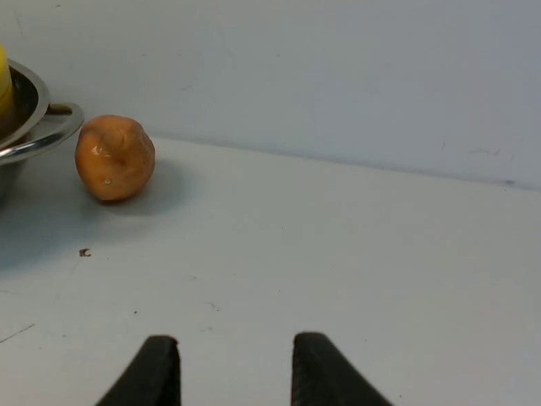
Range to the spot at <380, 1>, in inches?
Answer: Maybe 20.0 in.
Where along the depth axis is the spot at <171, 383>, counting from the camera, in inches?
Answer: The depth is 3.9 in.
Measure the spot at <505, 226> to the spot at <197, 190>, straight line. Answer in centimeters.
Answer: About 24.3 cm.
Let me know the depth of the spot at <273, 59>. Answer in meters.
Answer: Looks like 0.545 m.
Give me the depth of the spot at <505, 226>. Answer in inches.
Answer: About 19.9 in from the camera.
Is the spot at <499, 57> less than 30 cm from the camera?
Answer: Nope.
